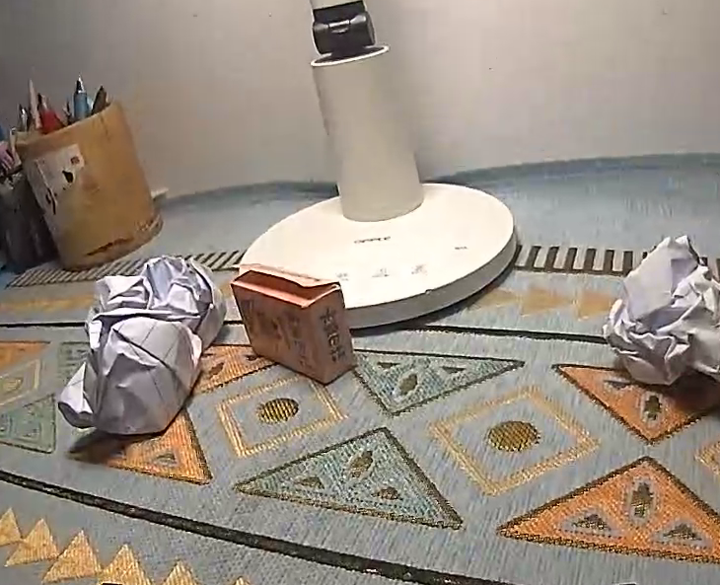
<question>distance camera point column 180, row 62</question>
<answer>44.9cm</answer>
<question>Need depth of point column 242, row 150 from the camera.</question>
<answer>47.3cm</answer>
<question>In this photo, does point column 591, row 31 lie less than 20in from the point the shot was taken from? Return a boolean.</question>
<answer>true</answer>
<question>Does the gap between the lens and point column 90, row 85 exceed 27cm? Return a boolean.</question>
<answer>true</answer>
